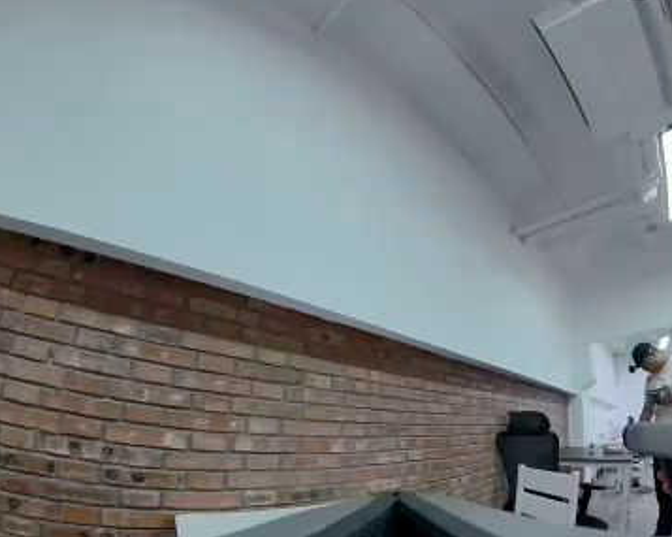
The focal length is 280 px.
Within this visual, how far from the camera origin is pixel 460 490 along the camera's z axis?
1.09 meters

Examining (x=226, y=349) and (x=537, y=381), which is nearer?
(x=226, y=349)

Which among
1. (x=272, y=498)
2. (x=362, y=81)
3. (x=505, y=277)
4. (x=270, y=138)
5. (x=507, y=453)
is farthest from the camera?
(x=505, y=277)

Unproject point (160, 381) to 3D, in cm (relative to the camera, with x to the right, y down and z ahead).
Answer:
(-51.4, 29.2, 72.8)

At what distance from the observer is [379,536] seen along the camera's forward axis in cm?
6.7

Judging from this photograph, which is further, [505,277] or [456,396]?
[505,277]

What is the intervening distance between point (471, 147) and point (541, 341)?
1.76m

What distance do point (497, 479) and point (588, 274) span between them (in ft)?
10.35

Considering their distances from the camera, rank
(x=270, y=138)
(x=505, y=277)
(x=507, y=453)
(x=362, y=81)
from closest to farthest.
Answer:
(x=270, y=138)
(x=507, y=453)
(x=362, y=81)
(x=505, y=277)

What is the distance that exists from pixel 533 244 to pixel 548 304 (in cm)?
66.2

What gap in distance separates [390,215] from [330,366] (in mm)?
742

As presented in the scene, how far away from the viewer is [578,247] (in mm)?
2746

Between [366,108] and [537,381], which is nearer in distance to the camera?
[366,108]

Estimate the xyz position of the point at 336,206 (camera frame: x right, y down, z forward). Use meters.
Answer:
(-0.002, -0.247, 1.161)

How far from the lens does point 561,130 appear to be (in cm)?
189.9

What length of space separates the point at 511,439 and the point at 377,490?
3.610ft

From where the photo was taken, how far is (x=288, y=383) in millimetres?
923

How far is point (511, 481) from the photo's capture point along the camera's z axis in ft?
3.89

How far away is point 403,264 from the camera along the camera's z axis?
1.26 meters

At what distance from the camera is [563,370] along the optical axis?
7.187 feet

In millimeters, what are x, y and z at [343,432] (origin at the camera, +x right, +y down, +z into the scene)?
(12, 604, 941)

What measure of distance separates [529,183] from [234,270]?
8.777ft

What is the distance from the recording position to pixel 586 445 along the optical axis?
2.00 m
